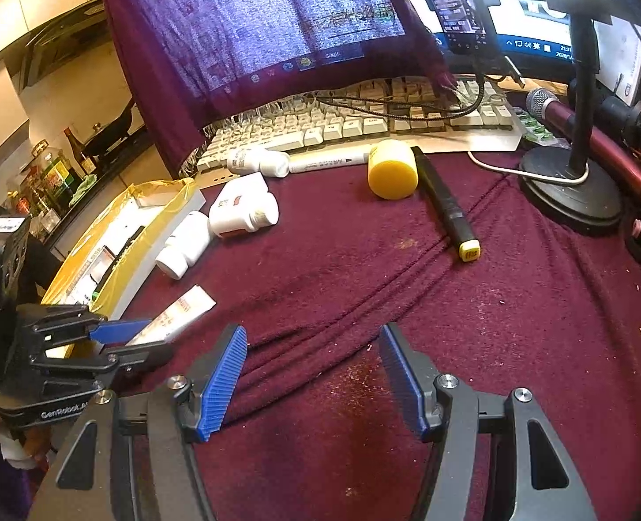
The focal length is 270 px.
The point at (410, 296) closer than 400 mm to the lens?
A) No
B) Yes
=> B
Which one is farther, camera-wise: the point at (516, 428) or the point at (242, 201)?
A) the point at (242, 201)
B) the point at (516, 428)
=> A
Please tell me the depth of the point at (146, 398) as seen from the camera.
A) 67 mm
B) 141 mm
C) 97 mm
=> A
I'd like to know how much farther the point at (378, 69) is than the point at (252, 429) from where the camera is.
A) 170 mm
B) 268 mm
C) 108 mm
D) 423 mm
=> A
distance camera the point at (234, 176)
A) 332 mm
B) 1134 mm
C) 613 mm
=> A
